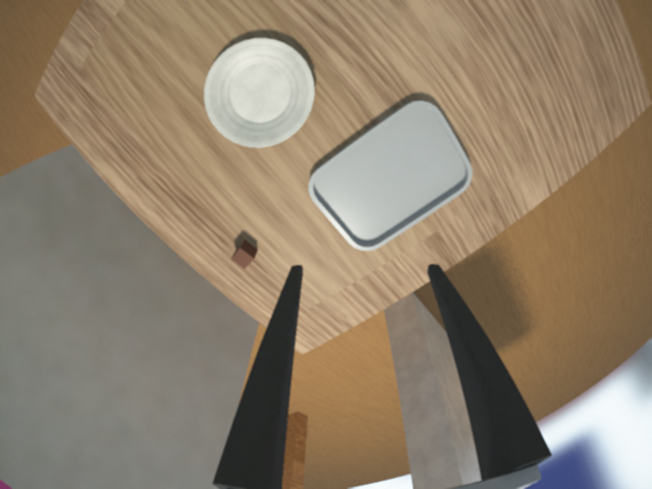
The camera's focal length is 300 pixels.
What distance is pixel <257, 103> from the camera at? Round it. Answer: 34 centimeters
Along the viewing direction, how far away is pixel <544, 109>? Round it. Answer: 33 centimeters
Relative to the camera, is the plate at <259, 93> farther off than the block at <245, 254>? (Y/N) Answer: N
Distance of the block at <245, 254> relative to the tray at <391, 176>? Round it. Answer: 24 centimeters
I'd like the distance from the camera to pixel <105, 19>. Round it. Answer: 26 centimeters
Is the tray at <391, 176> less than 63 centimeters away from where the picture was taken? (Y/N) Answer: Y
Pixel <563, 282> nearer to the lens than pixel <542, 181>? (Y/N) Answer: N
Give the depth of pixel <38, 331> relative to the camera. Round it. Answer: 33 centimeters
